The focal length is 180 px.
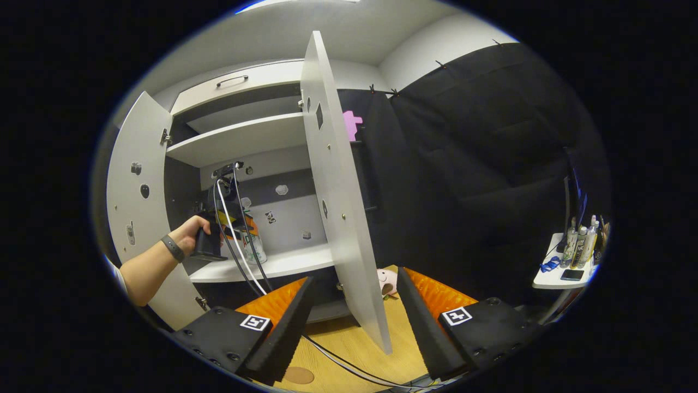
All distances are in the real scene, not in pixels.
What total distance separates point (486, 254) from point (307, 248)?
1032 mm

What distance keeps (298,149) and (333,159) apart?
61.1 cm

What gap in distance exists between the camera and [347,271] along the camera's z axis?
0.985 ft

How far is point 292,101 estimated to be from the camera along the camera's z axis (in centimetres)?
56.5

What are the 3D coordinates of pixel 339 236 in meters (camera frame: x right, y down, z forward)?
(-0.018, 0.069, 0.290)

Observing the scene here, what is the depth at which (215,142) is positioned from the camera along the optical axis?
1.361 ft

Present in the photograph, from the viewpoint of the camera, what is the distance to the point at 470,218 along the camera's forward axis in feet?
2.87

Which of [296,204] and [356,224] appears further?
[296,204]

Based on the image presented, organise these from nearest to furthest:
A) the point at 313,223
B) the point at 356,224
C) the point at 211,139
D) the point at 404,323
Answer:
the point at 356,224, the point at 211,139, the point at 404,323, the point at 313,223

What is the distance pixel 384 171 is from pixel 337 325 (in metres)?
0.98

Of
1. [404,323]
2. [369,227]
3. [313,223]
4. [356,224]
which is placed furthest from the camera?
[369,227]

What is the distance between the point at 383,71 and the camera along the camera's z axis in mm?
1744

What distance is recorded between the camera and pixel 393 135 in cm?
110.0

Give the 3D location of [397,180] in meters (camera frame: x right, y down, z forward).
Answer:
(0.302, -0.148, 1.081)

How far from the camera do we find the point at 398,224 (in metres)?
1.07

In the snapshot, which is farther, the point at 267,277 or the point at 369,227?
the point at 369,227

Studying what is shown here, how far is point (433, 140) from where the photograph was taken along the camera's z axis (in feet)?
3.22

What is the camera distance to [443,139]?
3.049 ft

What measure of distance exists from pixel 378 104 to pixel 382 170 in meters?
0.59

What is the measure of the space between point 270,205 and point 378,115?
96.5 cm

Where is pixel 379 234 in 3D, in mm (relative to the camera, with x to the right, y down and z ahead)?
(179, 233, 1038)

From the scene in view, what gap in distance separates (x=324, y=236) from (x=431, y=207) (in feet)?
2.43

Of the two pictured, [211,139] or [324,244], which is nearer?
[211,139]
